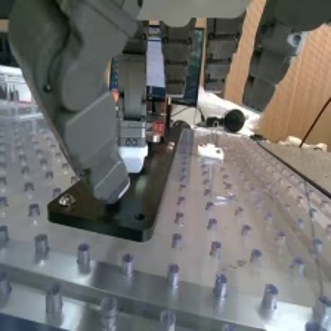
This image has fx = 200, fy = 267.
<question>For this photo, is the black bar at <141, 210> or the surface at <287, 209> closer to the camera? Tell me briefly.</question>
<answer>It's the black bar at <141, 210>.</answer>
<question>Tell me the depth offset from the surface at <245, 228> to the surface at <319, 123>. Report lengths in metres. Tell me briefly.</question>
<answer>Just about 2.487 m.</answer>
<question>How far from the camera would you say the surface at <81, 213> is? Report lengths in metres. Tell me briefly.</question>
<answer>About 0.126 m from the camera.</answer>
<question>Tell me the distance from the viewpoint to the surface at <61, 235>. Report lengths in metres. Tell me briefly.</question>
<answer>About 0.118 m.</answer>
<question>Tell me which of the surface at <272, 120> and the surface at <83, 200> is more distant from the lens. Tell me briefly.</question>
<answer>The surface at <272, 120> sits farther back.</answer>
